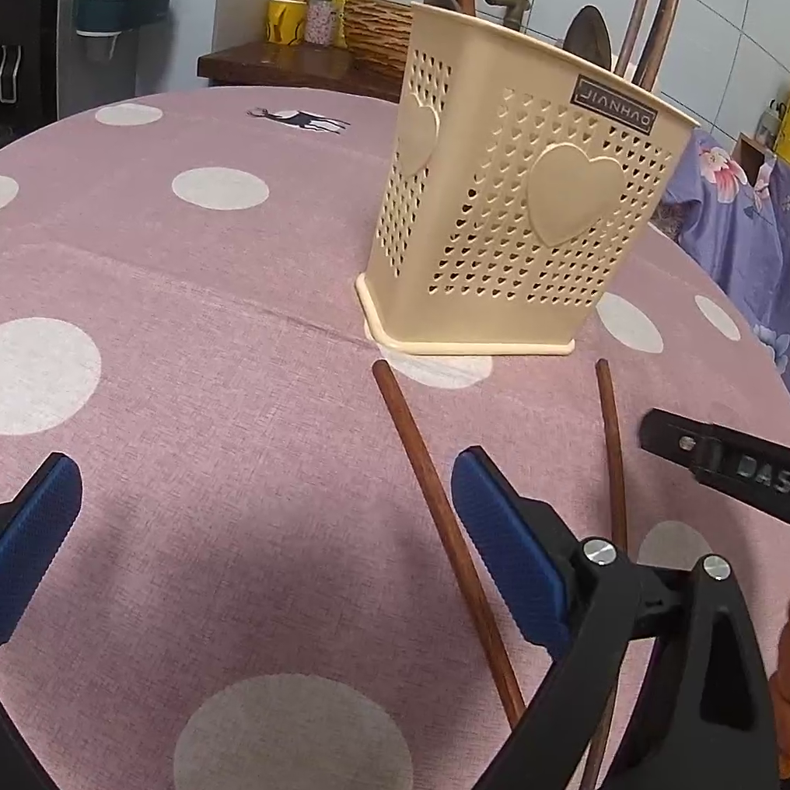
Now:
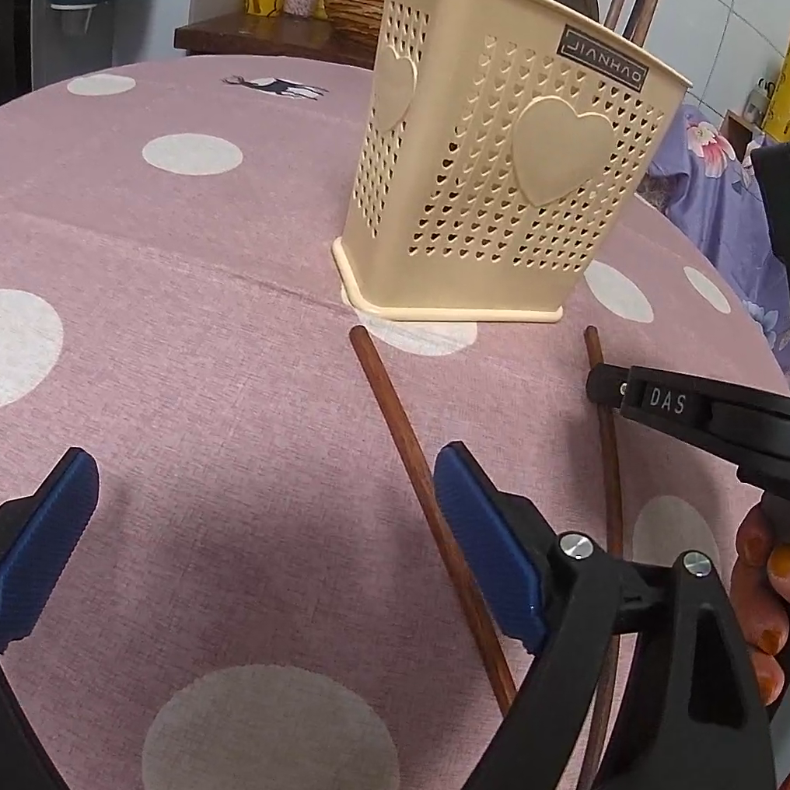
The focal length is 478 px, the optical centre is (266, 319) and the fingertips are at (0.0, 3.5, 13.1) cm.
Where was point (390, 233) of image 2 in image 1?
[412, 273]
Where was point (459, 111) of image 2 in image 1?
[479, 159]
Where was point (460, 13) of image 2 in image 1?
[481, 66]
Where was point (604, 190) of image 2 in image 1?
[614, 229]
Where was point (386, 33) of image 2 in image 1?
[410, 80]
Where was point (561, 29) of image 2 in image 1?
[574, 80]
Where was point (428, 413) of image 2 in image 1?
[445, 443]
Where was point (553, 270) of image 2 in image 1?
[565, 305]
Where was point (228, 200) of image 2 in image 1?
[256, 235]
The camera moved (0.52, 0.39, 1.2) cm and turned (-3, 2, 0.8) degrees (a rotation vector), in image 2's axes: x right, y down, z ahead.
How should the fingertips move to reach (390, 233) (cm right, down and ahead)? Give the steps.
Same point in image 1: (412, 273)
Lens distortion: too large to triangulate
Depth by eye ≈ 18.9 cm
Right of the camera ≈ 5.1 cm
Down from the camera ≈ -3.5 cm
Offset = (right, down, depth) − fingertips = (5.1, -3.5, 18.9) − (0.0, 3.5, 13.1) = (5.1, -7.0, 5.8) cm
Between the fingers? no
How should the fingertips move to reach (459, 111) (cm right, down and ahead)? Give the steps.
Same point in image 1: (479, 159)
Lens distortion: too large to triangulate
Depth by eye ≈ 14.5 cm
Right of the camera ≈ 6.7 cm
Down from the camera ≈ -7.2 cm
Offset = (right, down, depth) − fingertips = (6.7, -7.2, 14.5) − (0.0, 3.5, 13.1) = (6.7, -10.7, 1.4) cm
Between the fingers? no
